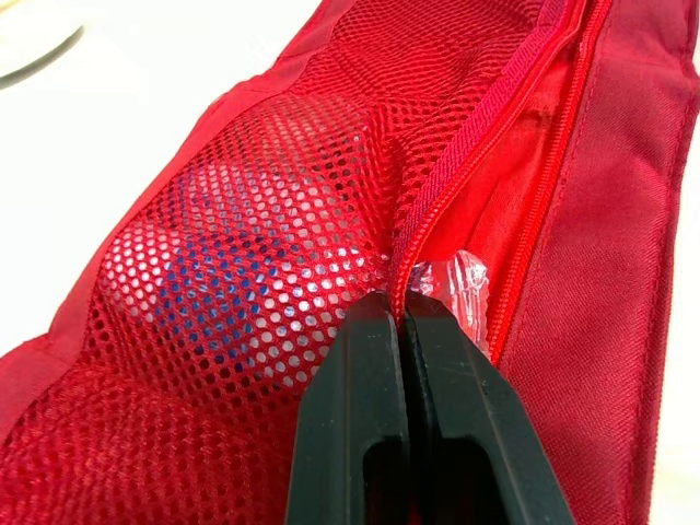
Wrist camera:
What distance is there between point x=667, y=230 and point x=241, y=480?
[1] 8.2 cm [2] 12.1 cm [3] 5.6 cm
2
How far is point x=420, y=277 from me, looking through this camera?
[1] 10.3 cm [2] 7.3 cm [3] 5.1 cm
1
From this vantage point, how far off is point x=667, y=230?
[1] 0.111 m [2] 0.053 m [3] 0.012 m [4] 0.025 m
1
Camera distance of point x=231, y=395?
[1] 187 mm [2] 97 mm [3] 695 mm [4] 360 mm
2
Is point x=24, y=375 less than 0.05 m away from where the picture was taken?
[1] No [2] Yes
1
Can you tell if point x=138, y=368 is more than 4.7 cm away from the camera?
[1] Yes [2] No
1
